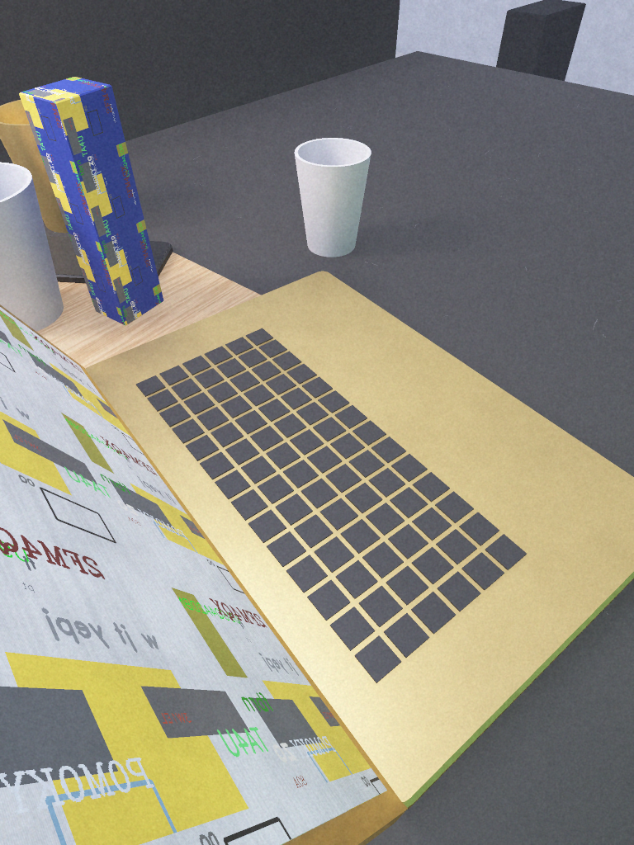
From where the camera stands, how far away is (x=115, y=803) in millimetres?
99

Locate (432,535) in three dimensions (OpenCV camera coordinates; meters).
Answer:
(0.066, 0.064, 0.310)

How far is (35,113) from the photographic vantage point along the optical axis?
14.35 inches

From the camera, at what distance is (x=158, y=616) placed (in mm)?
175

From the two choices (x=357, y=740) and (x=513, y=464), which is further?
(x=513, y=464)

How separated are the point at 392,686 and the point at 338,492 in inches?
4.49

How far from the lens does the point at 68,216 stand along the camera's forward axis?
418mm

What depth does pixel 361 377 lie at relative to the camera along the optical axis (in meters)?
0.41

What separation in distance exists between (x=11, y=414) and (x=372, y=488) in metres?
0.20

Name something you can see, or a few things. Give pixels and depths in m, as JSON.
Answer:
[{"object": "cup", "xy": [332, 192], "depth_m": 0.497}]

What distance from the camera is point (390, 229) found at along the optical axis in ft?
1.94

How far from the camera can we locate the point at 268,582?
0.29 m

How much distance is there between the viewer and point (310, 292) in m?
0.48

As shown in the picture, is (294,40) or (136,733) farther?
(294,40)

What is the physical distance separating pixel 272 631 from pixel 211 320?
0.899ft

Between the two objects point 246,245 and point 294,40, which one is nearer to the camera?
point 246,245

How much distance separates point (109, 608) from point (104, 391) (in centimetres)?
27.2

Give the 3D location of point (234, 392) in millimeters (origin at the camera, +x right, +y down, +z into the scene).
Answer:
(-59, -22, 394)
